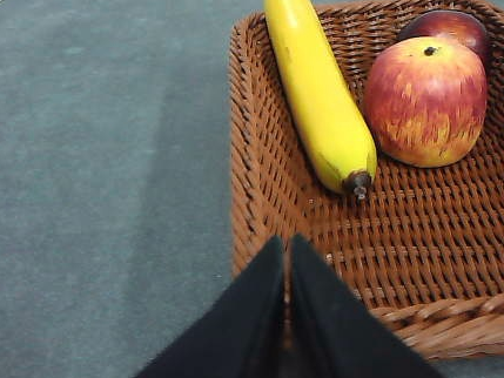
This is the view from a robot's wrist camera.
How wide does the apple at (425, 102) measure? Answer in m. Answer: Best guess: 0.07 m.
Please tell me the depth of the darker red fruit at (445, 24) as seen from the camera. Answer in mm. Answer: 345 mm from the camera.
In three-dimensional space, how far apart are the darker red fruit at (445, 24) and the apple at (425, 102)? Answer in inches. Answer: 3 in or so.
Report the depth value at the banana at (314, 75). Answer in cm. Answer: About 33 cm.
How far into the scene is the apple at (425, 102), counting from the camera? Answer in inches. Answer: The apple at (425, 102) sits about 11 in away.
